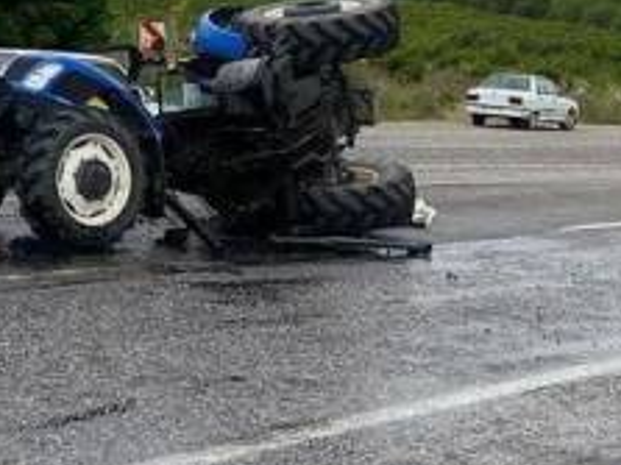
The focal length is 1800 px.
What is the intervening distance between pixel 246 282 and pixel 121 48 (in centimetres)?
220

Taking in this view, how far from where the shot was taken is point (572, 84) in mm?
72437

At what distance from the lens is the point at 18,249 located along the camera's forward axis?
11.5 meters

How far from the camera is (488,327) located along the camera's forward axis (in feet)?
31.6

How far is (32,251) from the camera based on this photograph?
11438 millimetres

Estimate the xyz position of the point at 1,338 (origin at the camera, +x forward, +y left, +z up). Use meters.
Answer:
(8.20, 1.41, -0.49)

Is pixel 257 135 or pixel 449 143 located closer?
pixel 257 135

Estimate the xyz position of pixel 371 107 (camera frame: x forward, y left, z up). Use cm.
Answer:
(1233, -41, 85)

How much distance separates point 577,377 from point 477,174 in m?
15.6

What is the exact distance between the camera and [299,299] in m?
10.2

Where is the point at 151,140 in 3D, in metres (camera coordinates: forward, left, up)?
(11.67, 1.03, 0.60)

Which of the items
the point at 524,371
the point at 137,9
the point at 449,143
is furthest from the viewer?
the point at 137,9

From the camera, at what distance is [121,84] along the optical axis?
11.7 m

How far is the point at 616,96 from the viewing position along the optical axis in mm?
61226

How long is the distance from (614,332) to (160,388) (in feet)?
10.9

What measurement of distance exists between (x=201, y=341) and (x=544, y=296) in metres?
3.22

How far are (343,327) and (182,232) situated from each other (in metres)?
3.44

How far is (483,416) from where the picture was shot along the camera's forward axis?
7.21 m

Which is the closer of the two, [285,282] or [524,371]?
[524,371]

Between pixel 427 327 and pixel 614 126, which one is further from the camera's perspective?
pixel 614 126

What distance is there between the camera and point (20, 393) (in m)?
6.96

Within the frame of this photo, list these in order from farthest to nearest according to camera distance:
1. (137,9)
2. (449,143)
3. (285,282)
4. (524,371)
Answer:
(137,9), (449,143), (285,282), (524,371)

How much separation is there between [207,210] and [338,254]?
178cm
